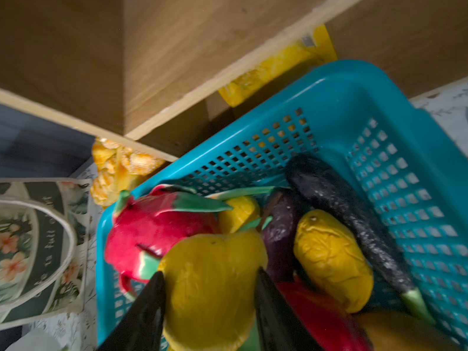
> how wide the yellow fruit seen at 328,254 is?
44 millimetres, roughly.
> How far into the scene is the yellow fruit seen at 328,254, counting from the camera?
156 millimetres from the camera.
